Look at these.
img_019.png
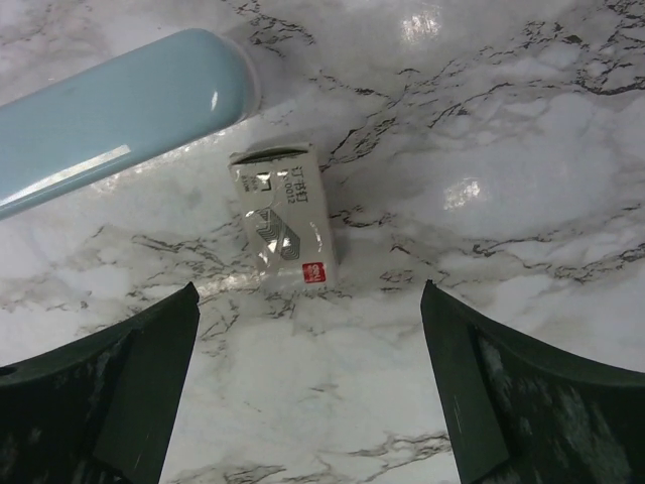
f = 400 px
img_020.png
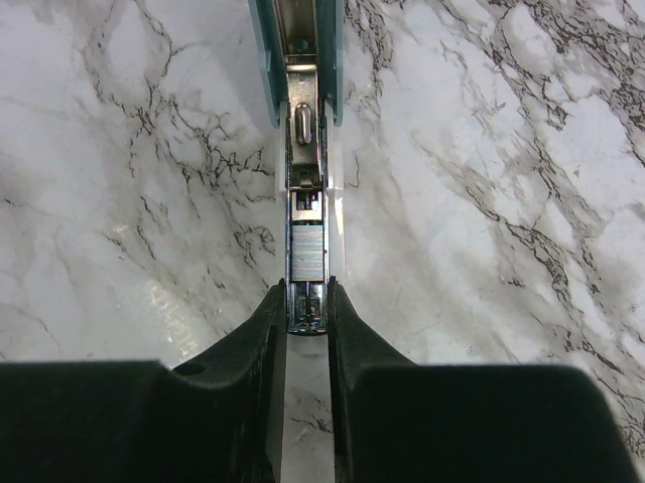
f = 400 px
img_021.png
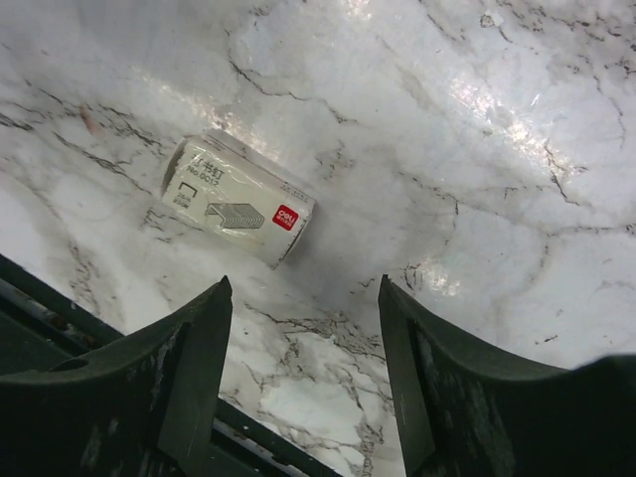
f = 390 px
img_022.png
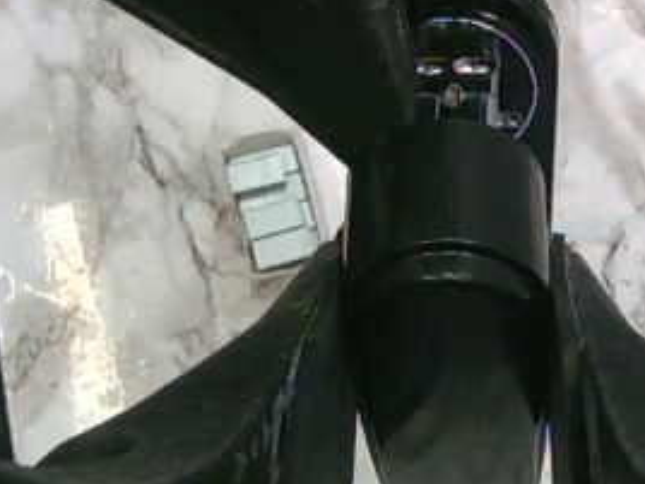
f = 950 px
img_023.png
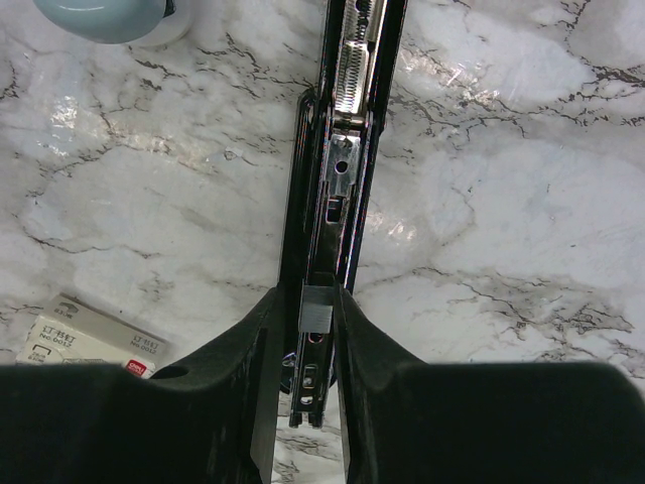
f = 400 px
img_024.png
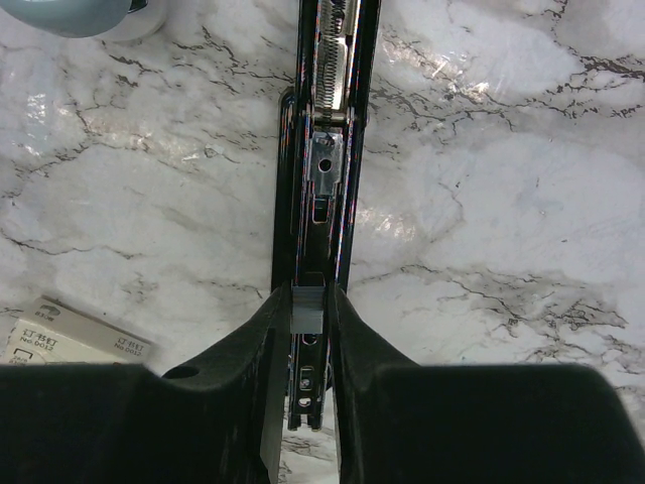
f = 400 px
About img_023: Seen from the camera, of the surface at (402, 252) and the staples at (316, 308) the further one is the surface at (402, 252).
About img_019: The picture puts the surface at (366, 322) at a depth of 18.3 centimeters.
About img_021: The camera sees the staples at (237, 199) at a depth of 15.3 centimeters.
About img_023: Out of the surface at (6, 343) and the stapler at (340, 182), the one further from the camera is the surface at (6, 343).
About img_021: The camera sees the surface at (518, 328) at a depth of 17.8 centimeters.
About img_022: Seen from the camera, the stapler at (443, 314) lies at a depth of 11.9 centimeters.
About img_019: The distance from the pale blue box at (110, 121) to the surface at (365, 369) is 15.1 centimeters.
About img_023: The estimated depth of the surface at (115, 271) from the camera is 17.8 centimeters.
